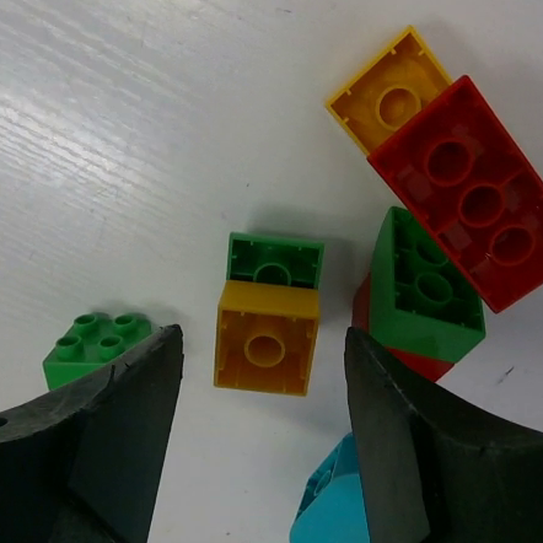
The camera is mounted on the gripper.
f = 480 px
**Question:** If the arm picks up the green brick near x=425, y=307 and sets it down on the green lego near x=264, y=261, is its sideways motion in the image leftward?
**Answer:** yes

**Question:** If my eyes are on the green lego near x=264, y=261 and I'm where the camera is, should I glance left or right to spot the red-on-yellow lego near x=404, y=78?
**Answer:** right

